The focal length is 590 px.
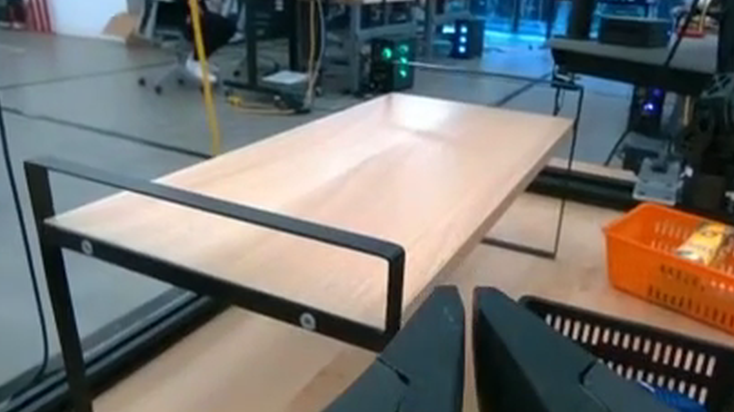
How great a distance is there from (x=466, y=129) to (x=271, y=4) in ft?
13.064

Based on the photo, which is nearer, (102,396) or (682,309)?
(102,396)

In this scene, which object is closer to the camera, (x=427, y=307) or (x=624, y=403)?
(x=624, y=403)

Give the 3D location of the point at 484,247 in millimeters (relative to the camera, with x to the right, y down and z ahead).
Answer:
(131, 46, 646)

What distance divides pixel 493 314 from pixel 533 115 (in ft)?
1.676

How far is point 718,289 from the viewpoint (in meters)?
0.487

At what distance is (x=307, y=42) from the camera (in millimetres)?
4240

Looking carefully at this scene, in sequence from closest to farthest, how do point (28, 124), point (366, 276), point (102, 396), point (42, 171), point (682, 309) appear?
point (366, 276) → point (42, 171) → point (102, 396) → point (682, 309) → point (28, 124)

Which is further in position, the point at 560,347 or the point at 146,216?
the point at 146,216

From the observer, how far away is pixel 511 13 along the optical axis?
427.0 centimetres

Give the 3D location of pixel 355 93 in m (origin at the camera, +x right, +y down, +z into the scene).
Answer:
(-0.076, -0.816, 4.275)

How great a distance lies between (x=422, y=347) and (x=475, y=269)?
1.738 feet

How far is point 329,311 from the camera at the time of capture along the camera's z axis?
0.808 ft

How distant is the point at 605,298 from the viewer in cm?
54.5

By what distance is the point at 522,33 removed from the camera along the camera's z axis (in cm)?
429.3

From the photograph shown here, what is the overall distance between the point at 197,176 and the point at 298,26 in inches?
157.94

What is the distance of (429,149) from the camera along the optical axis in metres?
0.459

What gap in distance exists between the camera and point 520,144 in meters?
0.483

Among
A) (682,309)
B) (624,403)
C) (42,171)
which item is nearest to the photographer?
(624,403)

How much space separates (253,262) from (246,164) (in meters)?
0.142

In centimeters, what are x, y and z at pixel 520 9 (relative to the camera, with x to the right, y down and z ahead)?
(113.3, -144.3, 423.8)

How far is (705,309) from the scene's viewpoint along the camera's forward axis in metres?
0.503

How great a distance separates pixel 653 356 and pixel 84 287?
1.686m
